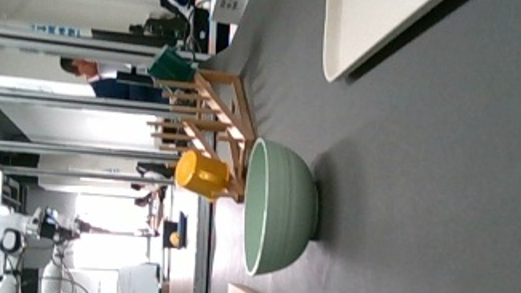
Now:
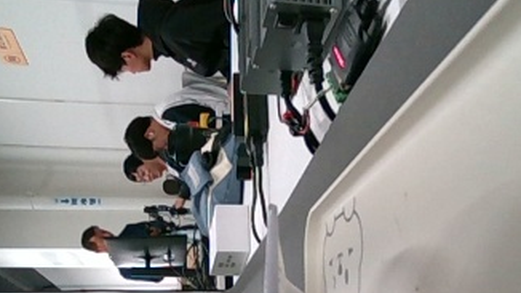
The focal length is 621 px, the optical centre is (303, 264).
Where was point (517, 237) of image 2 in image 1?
out of view
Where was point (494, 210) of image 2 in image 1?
out of view
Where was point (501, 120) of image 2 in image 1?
out of view
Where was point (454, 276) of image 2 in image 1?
out of view
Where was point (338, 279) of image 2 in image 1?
out of view
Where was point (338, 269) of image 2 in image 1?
out of view
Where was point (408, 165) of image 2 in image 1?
out of view
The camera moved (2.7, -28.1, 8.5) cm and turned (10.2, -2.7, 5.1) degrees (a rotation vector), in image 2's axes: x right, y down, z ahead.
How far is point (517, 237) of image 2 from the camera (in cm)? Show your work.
Match in image 1: out of view, so can't triangulate
Estimated depth: about 20.6 cm
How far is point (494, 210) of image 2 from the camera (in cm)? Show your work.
Match in image 1: out of view, so can't triangulate
Estimated depth: about 22.2 cm
